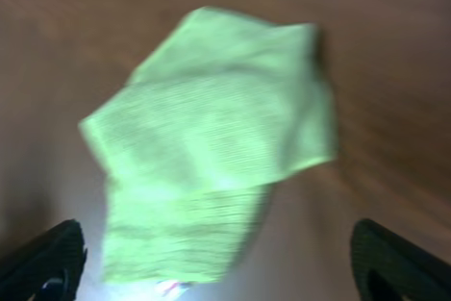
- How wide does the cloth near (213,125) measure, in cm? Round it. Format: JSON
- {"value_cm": 17}
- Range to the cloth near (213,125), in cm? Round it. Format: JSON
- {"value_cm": 25}
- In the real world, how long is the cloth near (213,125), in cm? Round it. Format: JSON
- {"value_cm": 26}
